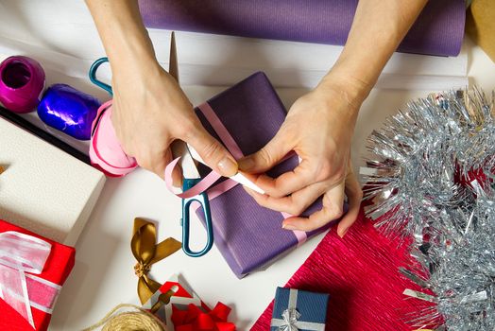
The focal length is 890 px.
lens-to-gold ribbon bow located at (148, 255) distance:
851 mm
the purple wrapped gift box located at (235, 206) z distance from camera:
836 mm
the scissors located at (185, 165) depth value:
788 mm
